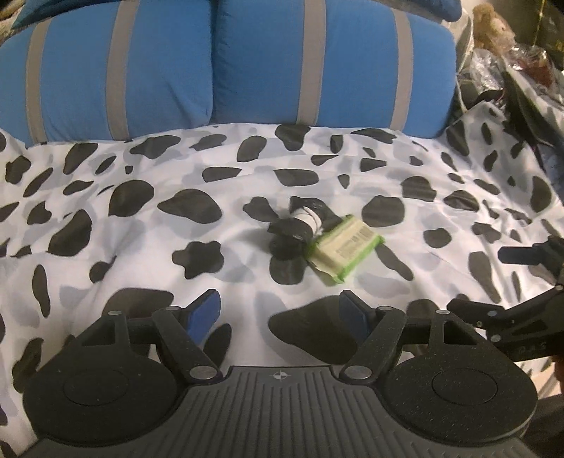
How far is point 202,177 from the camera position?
0.36m

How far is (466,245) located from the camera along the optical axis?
331mm

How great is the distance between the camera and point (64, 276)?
24.2 cm

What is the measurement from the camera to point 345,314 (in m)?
0.13

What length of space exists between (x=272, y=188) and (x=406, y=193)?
224 mm

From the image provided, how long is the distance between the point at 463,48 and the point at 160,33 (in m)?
0.83

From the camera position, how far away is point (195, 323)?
0.346ft

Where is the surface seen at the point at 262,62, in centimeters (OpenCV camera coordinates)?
(-3.5, -33.5, 43.0)

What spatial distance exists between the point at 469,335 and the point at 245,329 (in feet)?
0.65

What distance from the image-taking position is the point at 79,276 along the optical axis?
0.819 ft

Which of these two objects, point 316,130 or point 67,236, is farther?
point 316,130

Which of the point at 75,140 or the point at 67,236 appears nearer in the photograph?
the point at 67,236

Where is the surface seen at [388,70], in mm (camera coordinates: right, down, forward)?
(237, -359, 455)

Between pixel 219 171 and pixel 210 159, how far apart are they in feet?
0.11

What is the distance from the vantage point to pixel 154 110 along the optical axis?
43.1 cm

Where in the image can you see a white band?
(310,220)

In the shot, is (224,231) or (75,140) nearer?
(224,231)

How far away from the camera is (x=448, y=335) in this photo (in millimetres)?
78
